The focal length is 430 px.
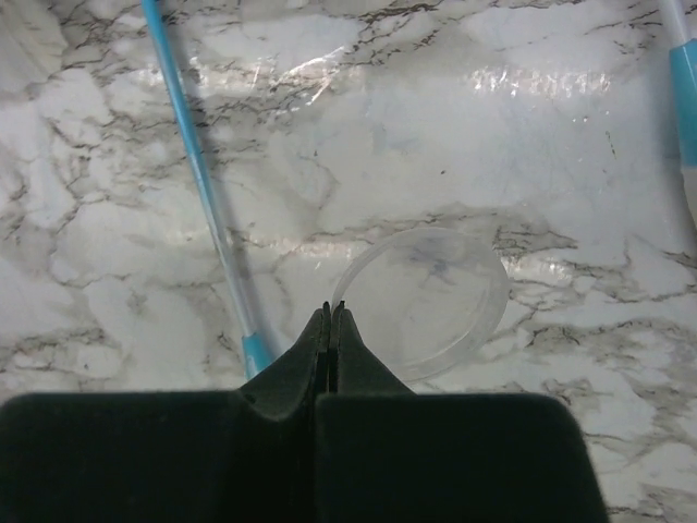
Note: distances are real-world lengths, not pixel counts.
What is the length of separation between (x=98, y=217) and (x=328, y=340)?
203 mm

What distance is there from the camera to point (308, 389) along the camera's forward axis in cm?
8.2

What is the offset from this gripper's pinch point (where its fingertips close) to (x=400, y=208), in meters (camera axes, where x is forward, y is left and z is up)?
(0.069, -0.031, 0.048)

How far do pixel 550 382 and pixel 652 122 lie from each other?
138 millimetres

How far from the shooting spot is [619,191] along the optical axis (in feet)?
0.65

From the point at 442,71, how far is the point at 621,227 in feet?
0.37

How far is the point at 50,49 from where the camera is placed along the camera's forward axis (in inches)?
8.64

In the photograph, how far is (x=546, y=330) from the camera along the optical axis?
8.85 inches

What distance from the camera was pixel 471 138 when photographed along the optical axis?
7.93 inches

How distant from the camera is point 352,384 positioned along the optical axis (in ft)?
0.28

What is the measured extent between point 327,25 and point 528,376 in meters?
0.21

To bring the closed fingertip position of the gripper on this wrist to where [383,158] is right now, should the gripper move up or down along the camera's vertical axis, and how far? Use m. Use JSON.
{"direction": "up", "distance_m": 0.072}

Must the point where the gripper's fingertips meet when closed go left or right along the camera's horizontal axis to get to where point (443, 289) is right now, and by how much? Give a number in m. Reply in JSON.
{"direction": "right", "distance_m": 0.055}

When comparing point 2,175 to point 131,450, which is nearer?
point 131,450

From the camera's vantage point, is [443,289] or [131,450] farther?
[443,289]

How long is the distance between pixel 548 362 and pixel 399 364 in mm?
81

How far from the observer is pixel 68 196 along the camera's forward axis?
0.25m

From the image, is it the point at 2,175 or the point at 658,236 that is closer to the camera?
the point at 658,236

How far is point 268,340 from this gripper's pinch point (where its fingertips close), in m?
0.12

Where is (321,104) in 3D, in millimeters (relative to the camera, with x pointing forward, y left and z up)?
(208, 14, 78)

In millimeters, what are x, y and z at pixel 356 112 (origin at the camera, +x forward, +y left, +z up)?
(207, -3, 73)

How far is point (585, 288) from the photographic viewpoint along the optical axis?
0.703ft

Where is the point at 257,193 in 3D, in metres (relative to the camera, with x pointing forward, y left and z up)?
(0.228, 0.050, 0.038)

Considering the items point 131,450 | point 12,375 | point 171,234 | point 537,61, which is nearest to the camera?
point 131,450

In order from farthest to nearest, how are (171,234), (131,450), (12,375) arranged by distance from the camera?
(12,375) → (171,234) → (131,450)

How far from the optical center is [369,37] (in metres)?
0.20

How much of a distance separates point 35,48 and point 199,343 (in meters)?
0.18
